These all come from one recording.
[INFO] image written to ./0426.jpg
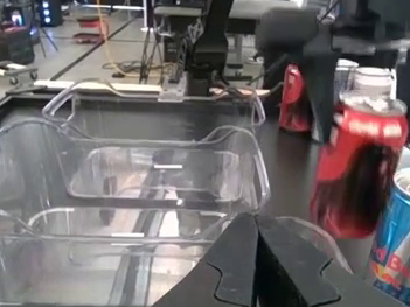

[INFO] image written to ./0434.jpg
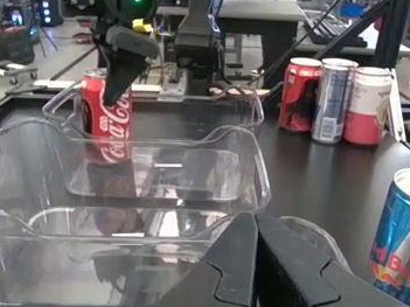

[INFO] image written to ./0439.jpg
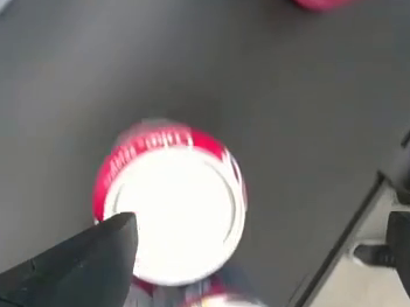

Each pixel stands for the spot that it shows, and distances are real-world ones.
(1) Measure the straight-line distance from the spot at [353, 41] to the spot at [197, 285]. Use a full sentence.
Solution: A string stretched from the spot at [353, 41] to the spot at [197, 285] would measure 21.5 centimetres.
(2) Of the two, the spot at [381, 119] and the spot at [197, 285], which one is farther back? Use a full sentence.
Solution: Out of the spot at [381, 119] and the spot at [197, 285], the one further from the camera is the spot at [381, 119].
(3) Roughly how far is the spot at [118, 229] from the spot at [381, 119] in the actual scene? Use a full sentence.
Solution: In the real scene, the spot at [118, 229] and the spot at [381, 119] are separated by 25.6 centimetres, point to point.
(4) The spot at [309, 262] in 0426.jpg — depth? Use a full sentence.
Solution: Looking through the camera, the spot at [309, 262] in 0426.jpg is about 7.1 centimetres away.
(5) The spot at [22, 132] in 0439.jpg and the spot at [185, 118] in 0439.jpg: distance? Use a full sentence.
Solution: The 3D distance between the spot at [22, 132] in 0439.jpg and the spot at [185, 118] in 0439.jpg comes to 10.4 centimetres.
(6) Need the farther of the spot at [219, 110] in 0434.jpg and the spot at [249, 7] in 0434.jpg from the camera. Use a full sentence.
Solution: Of the two, the spot at [219, 110] in 0434.jpg and the spot at [249, 7] in 0434.jpg, the farther is the spot at [249, 7] in 0434.jpg.
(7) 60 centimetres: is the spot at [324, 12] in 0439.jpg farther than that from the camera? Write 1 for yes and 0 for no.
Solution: 0
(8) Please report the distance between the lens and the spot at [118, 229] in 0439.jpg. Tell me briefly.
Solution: The depth of the spot at [118, 229] in 0439.jpg is 9.7 centimetres.
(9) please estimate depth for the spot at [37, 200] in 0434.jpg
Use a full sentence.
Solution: In camera coordinates, the spot at [37, 200] in 0434.jpg has a depth of 43.0 centimetres.
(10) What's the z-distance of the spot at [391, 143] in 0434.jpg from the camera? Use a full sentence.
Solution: The estimated depth of the spot at [391, 143] in 0434.jpg from the camera is 63.3 centimetres.
